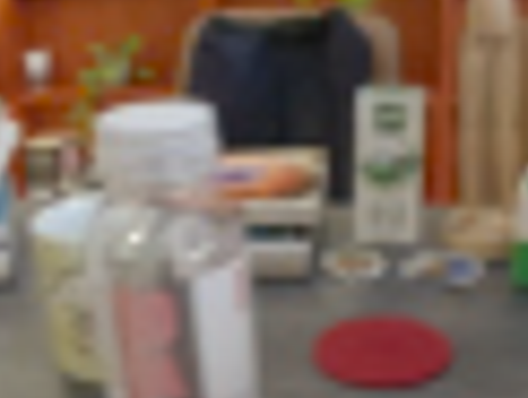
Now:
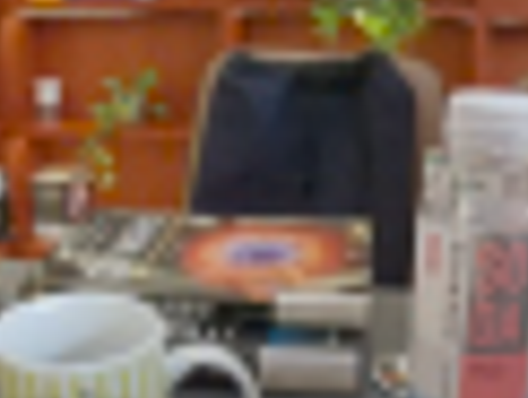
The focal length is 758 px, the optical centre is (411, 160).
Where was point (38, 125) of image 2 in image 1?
[29, 93]
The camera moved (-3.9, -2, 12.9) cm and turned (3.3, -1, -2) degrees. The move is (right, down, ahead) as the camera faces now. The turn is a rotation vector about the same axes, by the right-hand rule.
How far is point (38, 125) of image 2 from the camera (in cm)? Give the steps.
In image 1: (29, 93)
Lens distortion: too large to triangulate
Estimated depth ≈ 242.2 cm
